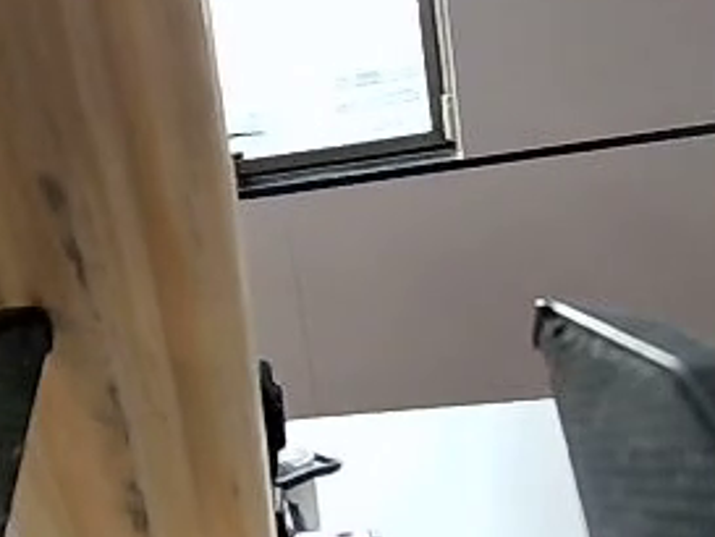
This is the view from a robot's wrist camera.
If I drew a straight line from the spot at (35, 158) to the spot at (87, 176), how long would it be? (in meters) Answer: Estimated: 0.007 m.
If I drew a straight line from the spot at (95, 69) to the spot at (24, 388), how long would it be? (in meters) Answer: Estimated: 0.038 m.
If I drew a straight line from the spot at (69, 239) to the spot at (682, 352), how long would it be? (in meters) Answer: Estimated: 0.072 m.
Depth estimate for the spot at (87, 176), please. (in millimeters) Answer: Roughly 97 mm from the viewpoint.
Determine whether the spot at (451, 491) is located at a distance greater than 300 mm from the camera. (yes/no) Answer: yes
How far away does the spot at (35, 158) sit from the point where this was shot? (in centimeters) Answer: About 9.6 cm.
